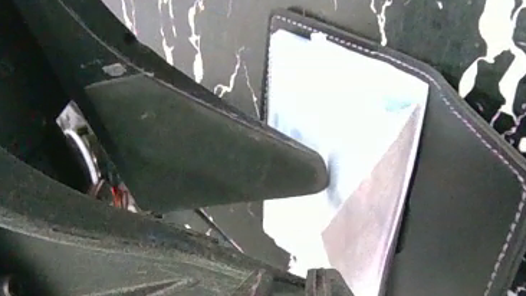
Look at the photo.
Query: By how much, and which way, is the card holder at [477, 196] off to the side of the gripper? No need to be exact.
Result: right: 2 in
